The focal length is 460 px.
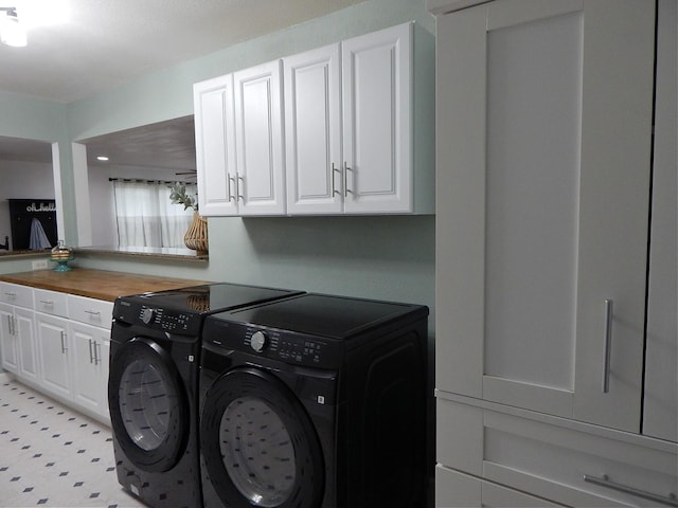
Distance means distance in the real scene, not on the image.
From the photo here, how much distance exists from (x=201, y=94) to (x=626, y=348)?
2106 mm

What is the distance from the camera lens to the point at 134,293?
2.55m

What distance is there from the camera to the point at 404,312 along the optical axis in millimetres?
1796

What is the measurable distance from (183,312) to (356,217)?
91cm

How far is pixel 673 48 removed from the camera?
36.5 inches

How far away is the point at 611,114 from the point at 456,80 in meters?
0.38

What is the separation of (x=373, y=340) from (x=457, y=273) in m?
0.46

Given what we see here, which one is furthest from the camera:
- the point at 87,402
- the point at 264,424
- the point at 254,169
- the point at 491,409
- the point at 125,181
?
the point at 125,181

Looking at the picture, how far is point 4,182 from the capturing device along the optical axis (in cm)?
706

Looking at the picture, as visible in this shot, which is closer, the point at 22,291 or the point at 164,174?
the point at 22,291

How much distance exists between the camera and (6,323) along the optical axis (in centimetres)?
352

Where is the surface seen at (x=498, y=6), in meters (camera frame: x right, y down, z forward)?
(0.39, -0.61, 1.12)

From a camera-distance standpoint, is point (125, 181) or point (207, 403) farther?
point (125, 181)

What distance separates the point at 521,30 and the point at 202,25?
1.80 meters

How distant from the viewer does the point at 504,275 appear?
117 cm

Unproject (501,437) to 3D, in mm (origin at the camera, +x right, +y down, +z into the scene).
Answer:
(433, 489, 1215)

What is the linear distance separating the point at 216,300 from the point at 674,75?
1.87 m

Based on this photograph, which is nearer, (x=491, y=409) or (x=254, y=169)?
(x=491, y=409)

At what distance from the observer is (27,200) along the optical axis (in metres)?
7.18

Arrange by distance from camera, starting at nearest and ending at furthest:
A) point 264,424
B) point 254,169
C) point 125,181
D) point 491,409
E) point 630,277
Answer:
1. point 630,277
2. point 491,409
3. point 264,424
4. point 254,169
5. point 125,181

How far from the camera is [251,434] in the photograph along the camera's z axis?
1.66 metres

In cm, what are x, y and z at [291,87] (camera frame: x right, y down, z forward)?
(-20, -72, 197)

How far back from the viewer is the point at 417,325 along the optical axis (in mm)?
1843
